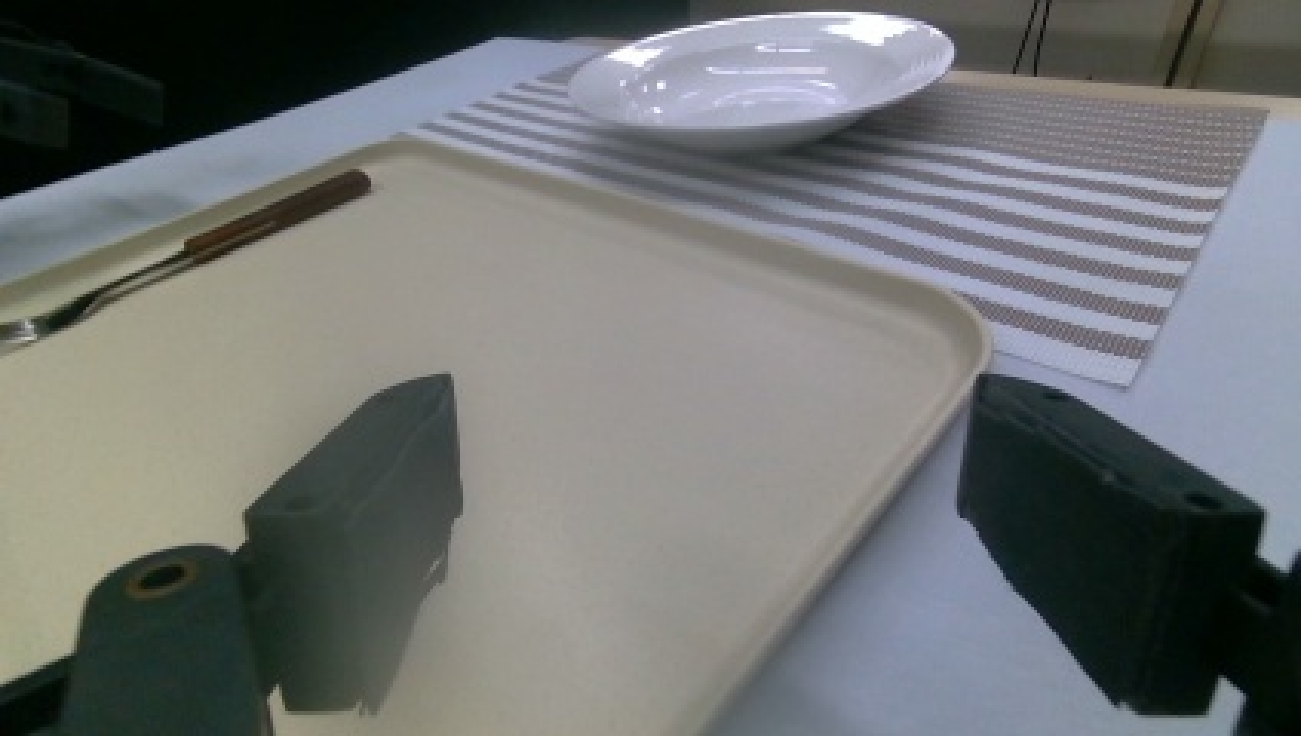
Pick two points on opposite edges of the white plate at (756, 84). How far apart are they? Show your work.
Physical size ≈ 19.2 cm
Opposite edges: (572, 100), (948, 66)
Apparent size = √((948 - 572)² + (100 - 66)²) = 378 px
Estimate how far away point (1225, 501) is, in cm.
6.3
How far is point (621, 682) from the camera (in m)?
0.138
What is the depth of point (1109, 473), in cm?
7.0
